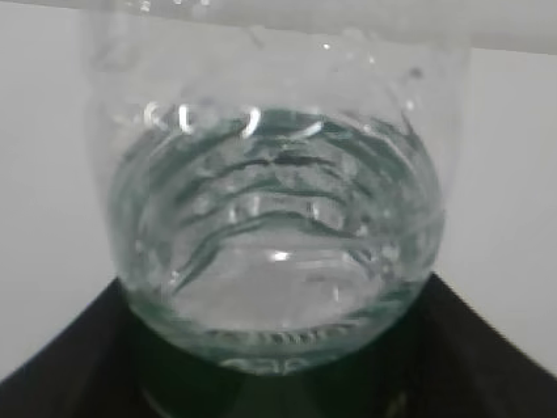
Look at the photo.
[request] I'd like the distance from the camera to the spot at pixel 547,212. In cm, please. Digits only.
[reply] 29.3
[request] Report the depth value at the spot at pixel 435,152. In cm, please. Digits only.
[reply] 33.2
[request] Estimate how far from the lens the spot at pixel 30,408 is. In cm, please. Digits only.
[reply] 7.7
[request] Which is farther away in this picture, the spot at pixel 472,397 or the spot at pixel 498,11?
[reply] spot at pixel 498,11
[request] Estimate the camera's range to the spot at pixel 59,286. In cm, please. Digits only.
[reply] 27.3
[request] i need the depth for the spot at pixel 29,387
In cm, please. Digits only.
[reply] 8.1
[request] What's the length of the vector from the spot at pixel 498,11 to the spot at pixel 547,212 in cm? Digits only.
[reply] 17.4
